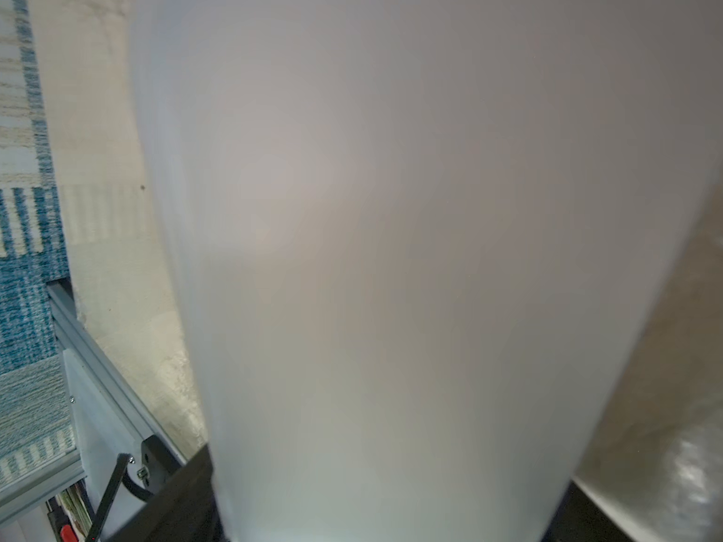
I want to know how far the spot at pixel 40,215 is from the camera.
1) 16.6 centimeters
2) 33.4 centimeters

2) 33.4 centimeters

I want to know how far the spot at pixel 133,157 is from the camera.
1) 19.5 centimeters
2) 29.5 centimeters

1) 19.5 centimeters

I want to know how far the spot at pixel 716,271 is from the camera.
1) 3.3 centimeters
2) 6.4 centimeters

2) 6.4 centimeters

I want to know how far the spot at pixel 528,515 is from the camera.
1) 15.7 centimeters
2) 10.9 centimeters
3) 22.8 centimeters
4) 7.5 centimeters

4) 7.5 centimeters

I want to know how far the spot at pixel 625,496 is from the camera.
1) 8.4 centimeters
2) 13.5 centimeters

1) 8.4 centimeters

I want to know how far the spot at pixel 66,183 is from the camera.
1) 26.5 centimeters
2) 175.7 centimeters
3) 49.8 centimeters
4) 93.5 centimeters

1) 26.5 centimeters

